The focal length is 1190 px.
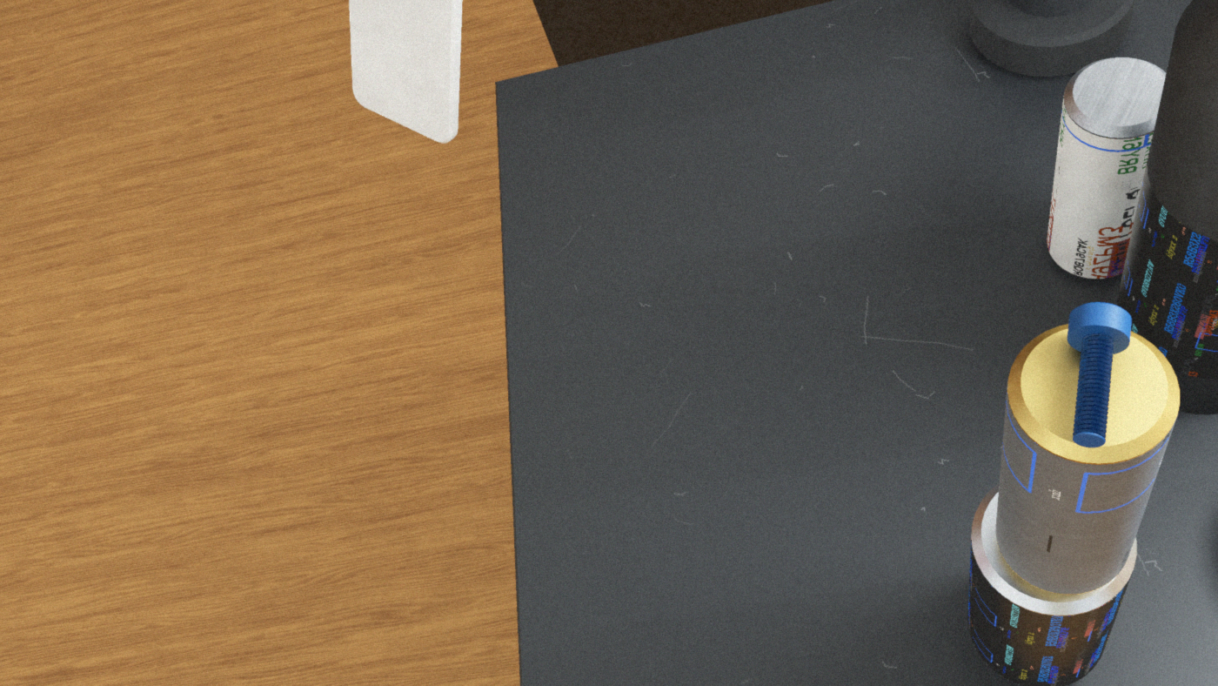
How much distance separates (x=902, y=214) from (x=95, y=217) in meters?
1.658

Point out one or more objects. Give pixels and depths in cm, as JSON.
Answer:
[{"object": "can", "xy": [1101, 164], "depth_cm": 60.6}]

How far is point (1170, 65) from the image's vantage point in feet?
1.601

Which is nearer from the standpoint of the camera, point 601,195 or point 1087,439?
point 1087,439

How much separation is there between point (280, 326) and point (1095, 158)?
1409mm

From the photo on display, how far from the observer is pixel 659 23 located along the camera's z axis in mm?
1242

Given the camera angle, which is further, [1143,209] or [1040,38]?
[1040,38]

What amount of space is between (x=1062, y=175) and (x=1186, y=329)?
10.9cm

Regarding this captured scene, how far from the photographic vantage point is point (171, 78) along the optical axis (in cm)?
216.3

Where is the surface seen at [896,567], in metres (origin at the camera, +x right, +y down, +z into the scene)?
(0.153, 0.119, 0.637)

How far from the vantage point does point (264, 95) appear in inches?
81.85

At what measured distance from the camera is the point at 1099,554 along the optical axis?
449 millimetres

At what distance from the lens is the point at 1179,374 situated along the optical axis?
61.5 centimetres

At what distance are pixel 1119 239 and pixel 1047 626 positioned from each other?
9.95 inches

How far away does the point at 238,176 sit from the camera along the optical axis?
1990mm

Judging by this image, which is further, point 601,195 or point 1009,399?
point 601,195

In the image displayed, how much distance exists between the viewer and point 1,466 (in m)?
1.790

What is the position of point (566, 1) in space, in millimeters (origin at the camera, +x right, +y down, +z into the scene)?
(-43, -345, 1207)
